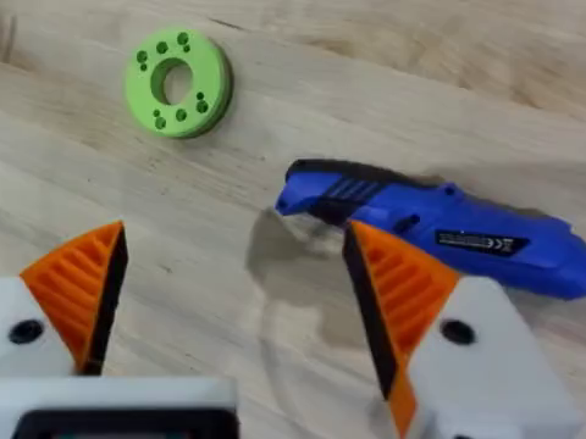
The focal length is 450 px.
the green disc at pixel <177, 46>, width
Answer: 9.0 centimeters
